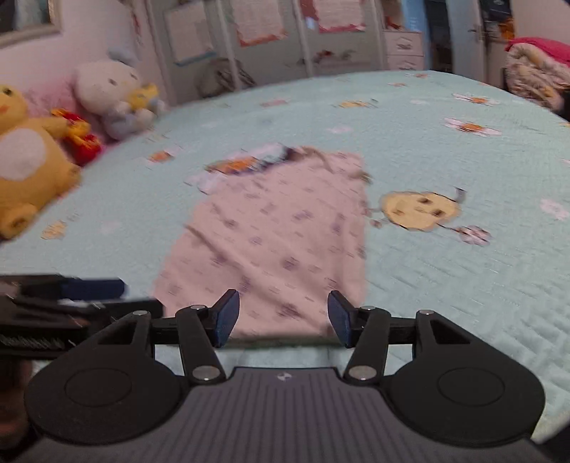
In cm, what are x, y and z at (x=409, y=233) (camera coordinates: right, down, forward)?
(12.5, 0.1, 25.1)

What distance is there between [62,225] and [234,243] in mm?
519

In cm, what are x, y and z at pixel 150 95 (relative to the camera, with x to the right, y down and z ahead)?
(-74.1, -74.5, 117.6)

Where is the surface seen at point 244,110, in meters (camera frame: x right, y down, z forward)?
(-0.151, -0.440, 0.885)

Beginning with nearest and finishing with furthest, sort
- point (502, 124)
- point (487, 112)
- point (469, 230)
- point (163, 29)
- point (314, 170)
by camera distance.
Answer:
point (469, 230) → point (314, 170) → point (502, 124) → point (487, 112) → point (163, 29)

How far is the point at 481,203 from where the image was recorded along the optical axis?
0.262 m

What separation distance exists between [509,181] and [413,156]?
6.56 inches

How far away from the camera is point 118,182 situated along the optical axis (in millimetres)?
580

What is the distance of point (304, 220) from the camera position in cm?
26.2

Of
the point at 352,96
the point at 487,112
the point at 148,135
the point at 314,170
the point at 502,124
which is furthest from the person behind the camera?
the point at 148,135

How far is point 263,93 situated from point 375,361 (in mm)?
1296

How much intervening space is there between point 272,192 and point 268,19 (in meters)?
2.362

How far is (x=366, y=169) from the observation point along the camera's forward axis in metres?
0.373

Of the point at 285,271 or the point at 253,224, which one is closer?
the point at 285,271

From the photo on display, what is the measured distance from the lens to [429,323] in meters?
0.078

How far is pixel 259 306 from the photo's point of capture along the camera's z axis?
0.190 m

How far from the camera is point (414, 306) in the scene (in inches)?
7.25

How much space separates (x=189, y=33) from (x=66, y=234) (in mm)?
2398

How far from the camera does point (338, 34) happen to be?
1.832 metres

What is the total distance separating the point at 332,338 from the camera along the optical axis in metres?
0.177

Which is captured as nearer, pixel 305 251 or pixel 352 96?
pixel 305 251

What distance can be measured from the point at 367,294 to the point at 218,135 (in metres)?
0.625
